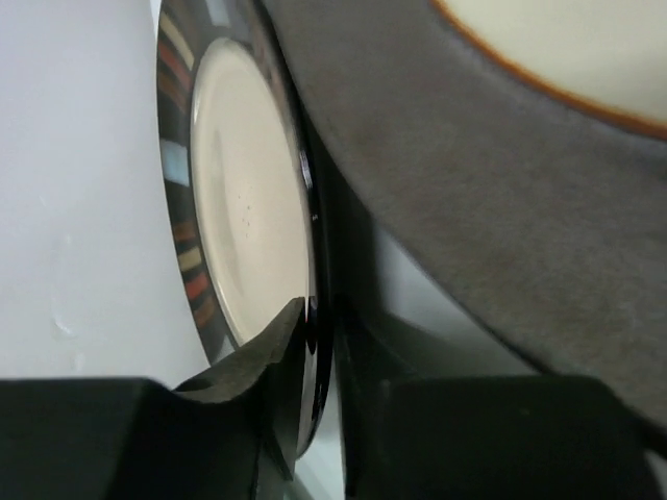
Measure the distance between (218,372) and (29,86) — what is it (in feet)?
1.295

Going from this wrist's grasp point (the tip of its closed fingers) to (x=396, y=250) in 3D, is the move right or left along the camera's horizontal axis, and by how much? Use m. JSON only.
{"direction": "right", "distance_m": 0.022}

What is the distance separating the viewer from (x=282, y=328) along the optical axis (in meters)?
0.109

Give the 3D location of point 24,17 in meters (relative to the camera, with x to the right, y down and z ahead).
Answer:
(-0.260, -0.197, 0.341)

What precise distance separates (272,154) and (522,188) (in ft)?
0.385

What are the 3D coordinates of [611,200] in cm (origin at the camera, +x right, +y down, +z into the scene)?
(4.2, -0.8, 6.3)

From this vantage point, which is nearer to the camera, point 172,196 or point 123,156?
point 172,196

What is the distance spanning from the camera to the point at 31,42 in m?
0.345

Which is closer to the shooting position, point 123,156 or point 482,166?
point 482,166

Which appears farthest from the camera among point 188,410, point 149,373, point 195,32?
point 149,373

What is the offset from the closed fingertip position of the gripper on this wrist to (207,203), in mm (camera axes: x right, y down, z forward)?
(-74, -50, 106)

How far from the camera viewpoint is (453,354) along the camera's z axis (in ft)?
0.329

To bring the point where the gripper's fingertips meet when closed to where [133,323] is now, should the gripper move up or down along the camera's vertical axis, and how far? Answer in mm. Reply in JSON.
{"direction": "down", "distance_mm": 52}

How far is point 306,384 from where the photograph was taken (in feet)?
0.424

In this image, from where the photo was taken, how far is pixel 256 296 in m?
0.217

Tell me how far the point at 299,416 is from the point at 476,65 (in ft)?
0.330

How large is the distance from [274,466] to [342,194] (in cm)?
8.3

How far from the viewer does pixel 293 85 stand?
12.6 centimetres

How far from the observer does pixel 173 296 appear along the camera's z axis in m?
0.429

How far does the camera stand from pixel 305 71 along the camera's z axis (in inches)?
4.80

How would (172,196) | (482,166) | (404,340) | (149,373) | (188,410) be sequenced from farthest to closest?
(149,373) > (172,196) > (404,340) > (482,166) > (188,410)

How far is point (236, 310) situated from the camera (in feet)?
0.819

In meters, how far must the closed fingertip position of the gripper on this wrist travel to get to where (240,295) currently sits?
0.103

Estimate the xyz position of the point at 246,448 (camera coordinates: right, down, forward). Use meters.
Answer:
(-0.012, 0.027, 0.057)

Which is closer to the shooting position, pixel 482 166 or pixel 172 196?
pixel 482 166

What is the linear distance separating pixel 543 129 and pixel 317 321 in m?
0.083

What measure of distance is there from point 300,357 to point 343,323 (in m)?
0.016
